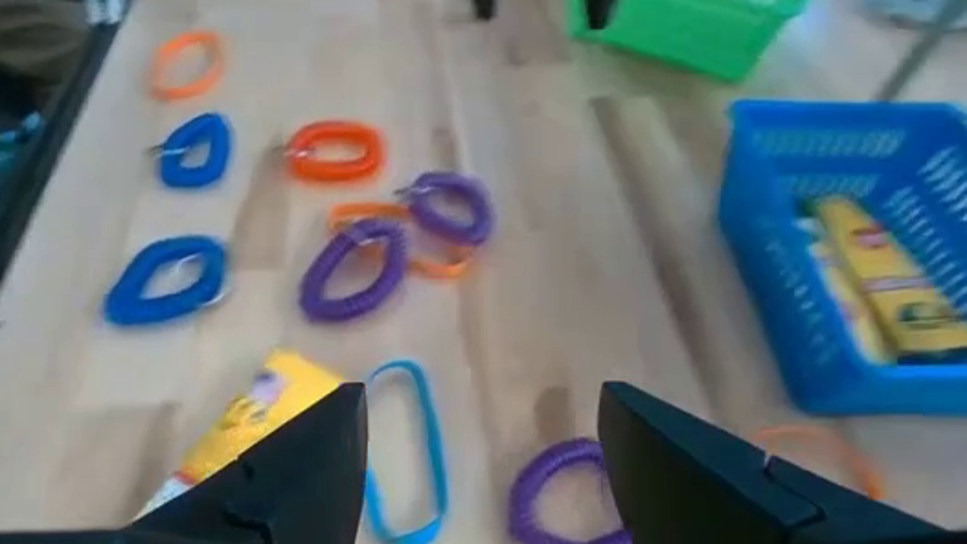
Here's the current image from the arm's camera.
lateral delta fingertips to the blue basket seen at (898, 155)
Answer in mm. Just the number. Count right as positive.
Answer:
+224
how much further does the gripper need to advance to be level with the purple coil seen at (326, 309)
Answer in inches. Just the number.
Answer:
6.0
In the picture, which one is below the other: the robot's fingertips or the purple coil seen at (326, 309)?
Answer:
The robot's fingertips.
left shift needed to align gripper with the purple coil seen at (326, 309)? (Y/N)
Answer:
Y.
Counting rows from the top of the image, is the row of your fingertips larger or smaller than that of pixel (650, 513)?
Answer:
Smaller.
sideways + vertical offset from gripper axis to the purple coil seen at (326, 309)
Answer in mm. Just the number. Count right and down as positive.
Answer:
-61, +42
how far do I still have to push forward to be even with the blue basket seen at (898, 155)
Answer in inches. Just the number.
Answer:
8.4
